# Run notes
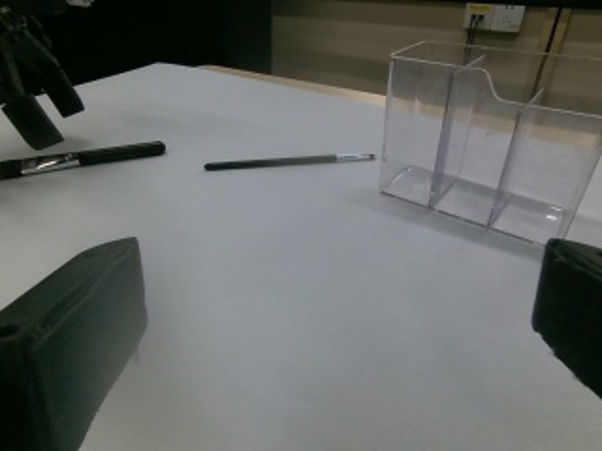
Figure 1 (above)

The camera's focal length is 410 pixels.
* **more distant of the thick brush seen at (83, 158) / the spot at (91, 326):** the thick brush seen at (83, 158)
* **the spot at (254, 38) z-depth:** 131.9 centimetres
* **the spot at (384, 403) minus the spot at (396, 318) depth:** -3.9 centimetres
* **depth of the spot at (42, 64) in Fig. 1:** 36.4 centimetres
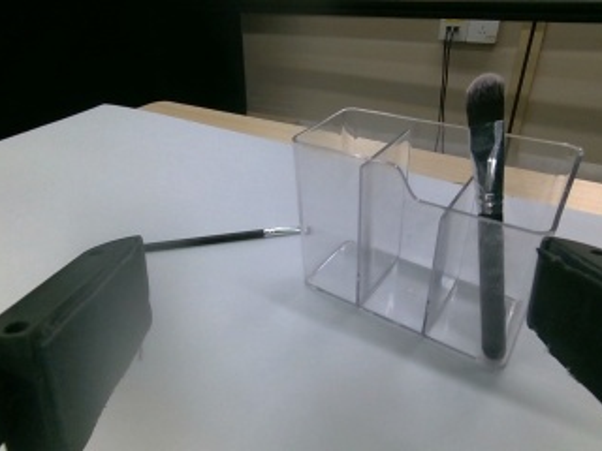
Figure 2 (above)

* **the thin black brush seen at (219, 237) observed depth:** 31.2 centimetres
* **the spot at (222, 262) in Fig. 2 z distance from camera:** 29.4 centimetres
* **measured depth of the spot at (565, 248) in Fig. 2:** 8.0 centimetres
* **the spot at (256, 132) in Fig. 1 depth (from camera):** 41.9 centimetres
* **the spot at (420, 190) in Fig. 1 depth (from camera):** 28.9 centimetres
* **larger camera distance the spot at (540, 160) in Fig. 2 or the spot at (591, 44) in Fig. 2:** the spot at (591, 44) in Fig. 2
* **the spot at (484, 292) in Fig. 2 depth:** 18.7 centimetres
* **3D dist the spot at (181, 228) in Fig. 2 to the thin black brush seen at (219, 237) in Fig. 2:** 4.2 centimetres
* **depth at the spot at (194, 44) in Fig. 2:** 115.7 centimetres
